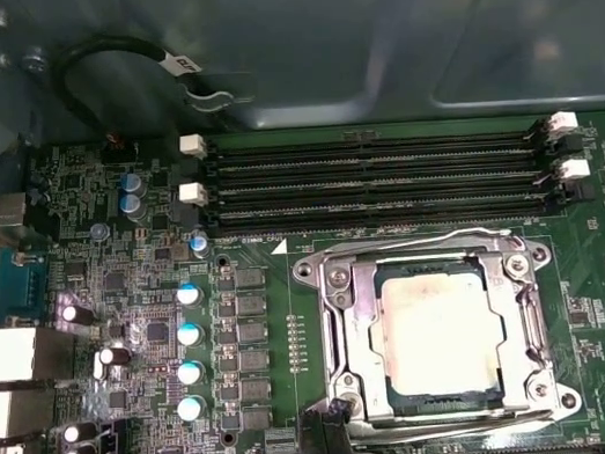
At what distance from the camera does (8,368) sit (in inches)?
5.54

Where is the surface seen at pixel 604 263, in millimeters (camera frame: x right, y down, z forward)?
(122, 15, 186)

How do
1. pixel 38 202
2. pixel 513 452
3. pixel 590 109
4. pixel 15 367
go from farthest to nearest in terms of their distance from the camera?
1. pixel 590 109
2. pixel 38 202
3. pixel 513 452
4. pixel 15 367

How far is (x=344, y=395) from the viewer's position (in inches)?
6.46

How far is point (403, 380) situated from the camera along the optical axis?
0.537 feet

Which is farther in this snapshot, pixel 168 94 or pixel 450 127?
pixel 450 127

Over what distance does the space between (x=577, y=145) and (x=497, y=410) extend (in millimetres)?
106

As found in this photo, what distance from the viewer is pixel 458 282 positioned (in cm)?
17.4

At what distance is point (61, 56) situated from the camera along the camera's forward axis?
14.3 cm

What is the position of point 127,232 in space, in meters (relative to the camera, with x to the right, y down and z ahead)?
(-0.072, 0.002, 0.187)

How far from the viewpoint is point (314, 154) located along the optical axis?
19.4cm

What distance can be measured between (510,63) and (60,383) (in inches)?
8.18

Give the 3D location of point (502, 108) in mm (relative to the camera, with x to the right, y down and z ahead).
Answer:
(86, -51, 202)

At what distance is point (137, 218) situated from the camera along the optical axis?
0.616 ft

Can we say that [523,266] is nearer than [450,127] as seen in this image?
Yes

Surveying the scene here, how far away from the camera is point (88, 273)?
7.13 inches

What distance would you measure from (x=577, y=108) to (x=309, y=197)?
126 mm

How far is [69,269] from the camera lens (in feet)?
0.59

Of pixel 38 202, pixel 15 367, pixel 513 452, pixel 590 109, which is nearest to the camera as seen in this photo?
pixel 15 367

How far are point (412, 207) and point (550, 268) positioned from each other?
0.06m

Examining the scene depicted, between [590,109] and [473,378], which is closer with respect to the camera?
[473,378]

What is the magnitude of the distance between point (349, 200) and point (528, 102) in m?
0.09

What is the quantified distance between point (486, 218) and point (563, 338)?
5.5 cm
